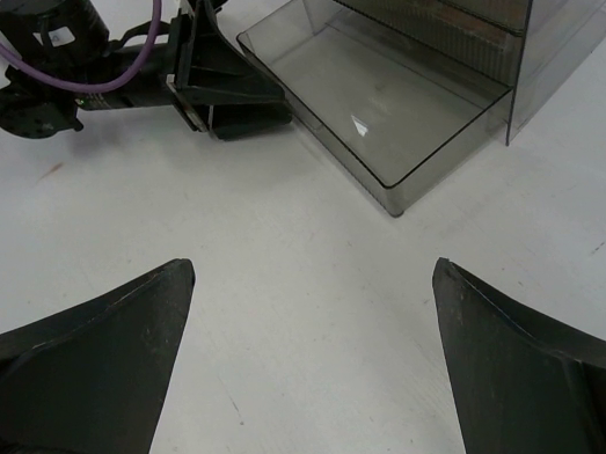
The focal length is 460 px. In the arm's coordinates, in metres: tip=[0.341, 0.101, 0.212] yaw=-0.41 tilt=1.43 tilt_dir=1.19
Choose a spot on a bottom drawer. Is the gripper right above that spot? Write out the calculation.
Bottom drawer: pixel (360, 100)
Going straight down, the gripper lands at: (377, 387)
Offset right in the picture ≈ -0.002 m
Offset up in the picture ≈ 0.265 m
Picture right, in the arm's axes = (cos(yaw), sin(yaw)) = (cos(-0.41), sin(-0.41)) = (0.917, -0.399)
Picture up, in the arm's axes = (-sin(yaw), cos(yaw)) = (0.399, 0.917)
Move = offset right · picture right + offset up · picture up = -0.002 · (0.917, -0.399) + 0.265 · (0.399, 0.917) = (0.104, 0.244) m
Target = tip + move = (0.341, 0.101) + (0.104, 0.244) = (0.445, 0.345) m
Length of the move = √(0.104² + 0.244²) = 0.265 m
Lined up (within 0.02 m)? 0.265 ≥ 0.02, so no
